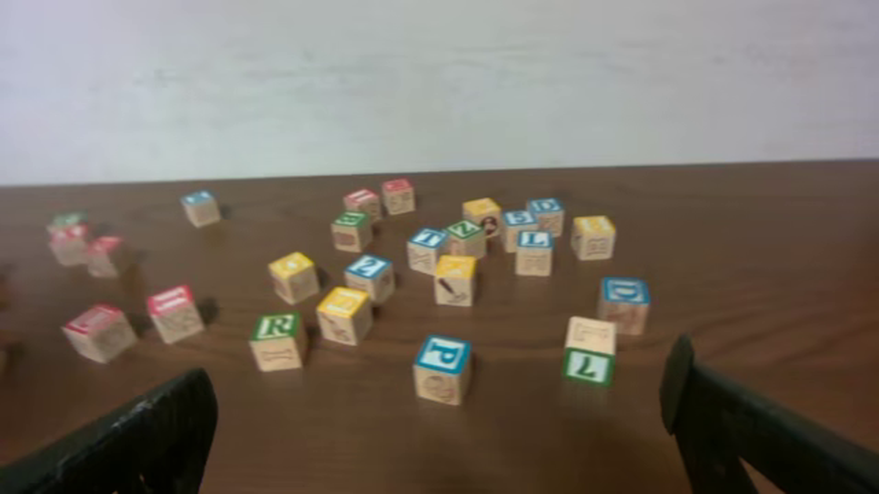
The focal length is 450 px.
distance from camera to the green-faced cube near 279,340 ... 312 millimeters
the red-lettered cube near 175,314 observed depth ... 349 millimeters
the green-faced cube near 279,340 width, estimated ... 38 millimeters
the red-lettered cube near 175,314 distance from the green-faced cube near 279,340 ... 103 millimeters
